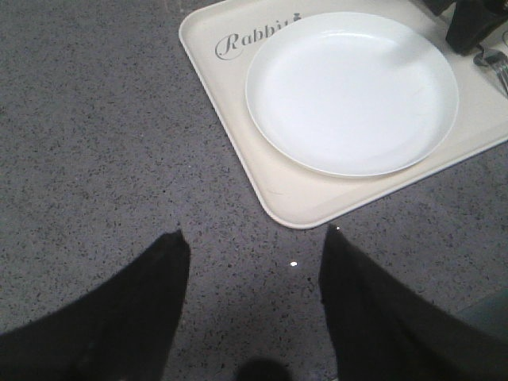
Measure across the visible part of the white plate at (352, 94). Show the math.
Actual size ≈ 18.4 cm
Opposite edges: (246, 94), (457, 94)
Apparent size = 457 − 246 = 211 px
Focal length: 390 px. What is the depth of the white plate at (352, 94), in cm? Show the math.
Depth = focal length × actual size / apparent size = 390 × 18.4 / 211 = 34.0 cm
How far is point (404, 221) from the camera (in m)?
0.30
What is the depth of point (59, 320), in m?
0.07
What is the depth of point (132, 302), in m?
0.08
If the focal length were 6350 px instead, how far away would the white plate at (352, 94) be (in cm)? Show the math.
Depth = focal length × actual size / apparent size = 6350 × 18.4 / 211 = 553.7 cm
